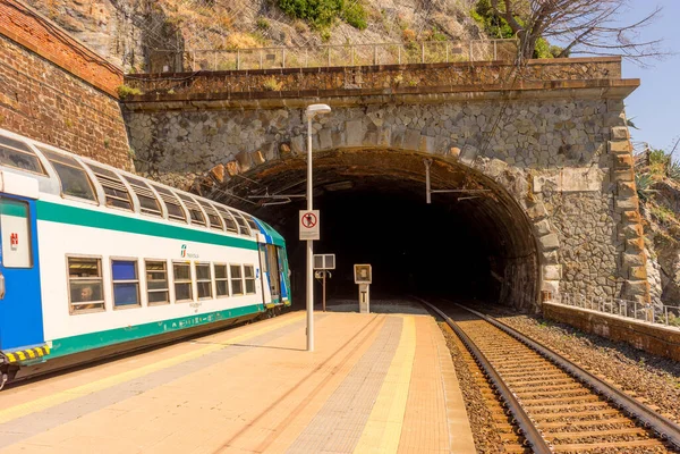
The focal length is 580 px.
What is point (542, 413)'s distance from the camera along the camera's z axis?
8.09m

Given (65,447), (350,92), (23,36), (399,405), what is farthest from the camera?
(350,92)

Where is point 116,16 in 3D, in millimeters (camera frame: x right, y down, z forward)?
(-10113, -9498, 26016)

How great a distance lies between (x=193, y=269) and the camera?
12.5 metres

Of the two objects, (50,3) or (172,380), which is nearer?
(172,380)

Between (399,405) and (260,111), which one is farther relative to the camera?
(260,111)

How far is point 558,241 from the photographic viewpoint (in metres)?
19.7

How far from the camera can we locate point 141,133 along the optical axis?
20984mm

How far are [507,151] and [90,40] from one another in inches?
702

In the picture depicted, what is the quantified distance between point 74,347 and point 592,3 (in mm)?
22543

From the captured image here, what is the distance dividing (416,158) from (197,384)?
15.5 meters

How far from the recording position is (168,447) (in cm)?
528

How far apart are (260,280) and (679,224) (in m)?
20.4

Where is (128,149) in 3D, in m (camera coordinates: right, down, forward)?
(-7.65, -2.81, 20.84)

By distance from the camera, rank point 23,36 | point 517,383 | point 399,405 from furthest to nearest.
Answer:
point 23,36
point 517,383
point 399,405

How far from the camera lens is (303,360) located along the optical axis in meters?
10.3

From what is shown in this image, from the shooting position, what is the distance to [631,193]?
19453 mm

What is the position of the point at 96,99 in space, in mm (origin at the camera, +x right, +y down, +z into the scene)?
(-8041, -4217, 19047)

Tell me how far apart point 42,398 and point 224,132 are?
1484 cm

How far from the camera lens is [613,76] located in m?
19.5

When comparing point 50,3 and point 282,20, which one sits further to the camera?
point 282,20

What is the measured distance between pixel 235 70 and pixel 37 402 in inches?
620

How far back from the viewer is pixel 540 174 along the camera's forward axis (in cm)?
1986
